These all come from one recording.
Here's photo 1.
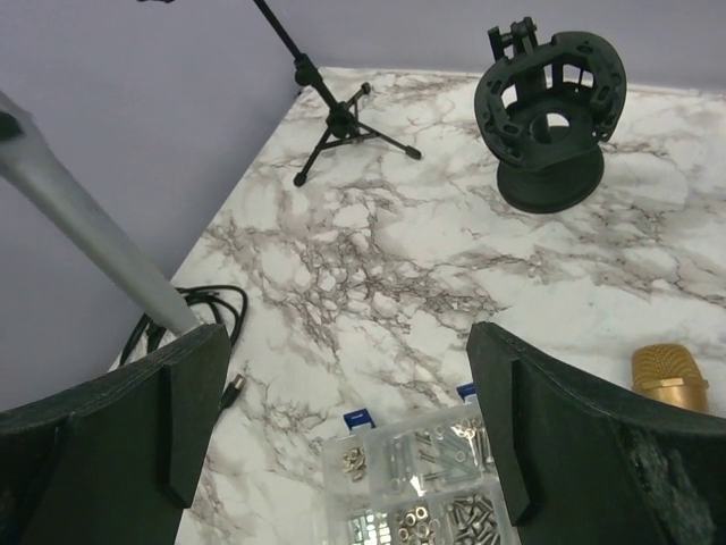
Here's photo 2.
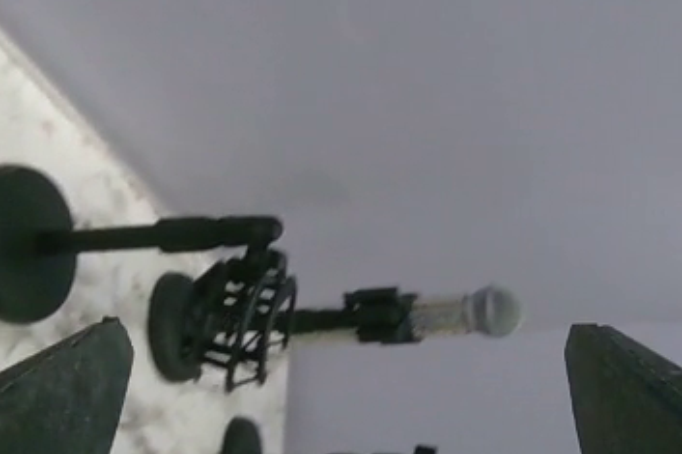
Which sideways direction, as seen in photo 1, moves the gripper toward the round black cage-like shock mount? Right.
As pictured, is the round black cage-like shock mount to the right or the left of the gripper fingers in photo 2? Left.
